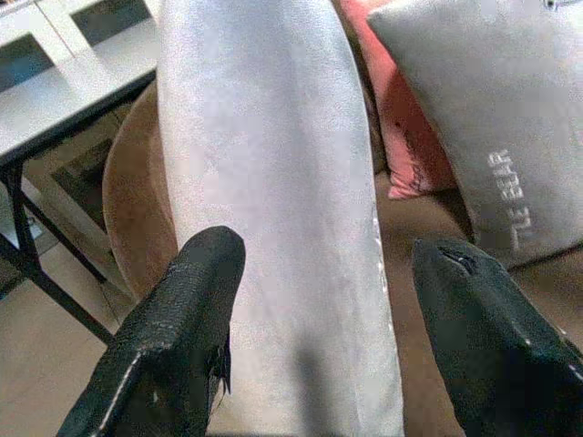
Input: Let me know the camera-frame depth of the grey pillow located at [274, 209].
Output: 23 centimeters.
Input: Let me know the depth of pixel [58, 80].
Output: 90 centimeters.
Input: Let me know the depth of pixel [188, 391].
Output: 7 centimeters.
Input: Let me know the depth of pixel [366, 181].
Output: 26 centimeters.
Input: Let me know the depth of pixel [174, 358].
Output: 6 centimeters.
